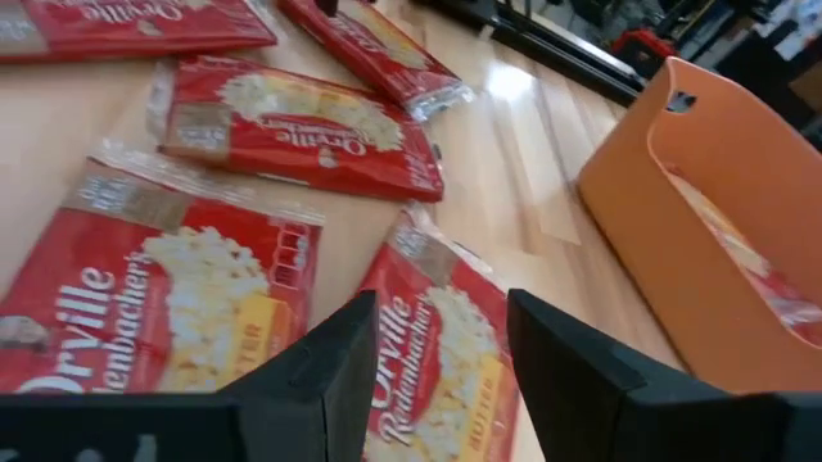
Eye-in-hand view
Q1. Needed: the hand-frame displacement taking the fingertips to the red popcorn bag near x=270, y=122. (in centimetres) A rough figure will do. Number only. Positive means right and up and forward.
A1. -9, 3, 14

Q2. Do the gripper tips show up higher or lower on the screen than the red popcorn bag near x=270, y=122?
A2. Lower.

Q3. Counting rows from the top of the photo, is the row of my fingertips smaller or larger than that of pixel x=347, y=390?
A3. Smaller.

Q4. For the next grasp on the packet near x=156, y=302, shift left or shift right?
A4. left

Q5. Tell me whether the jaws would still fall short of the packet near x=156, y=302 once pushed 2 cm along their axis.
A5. Yes.

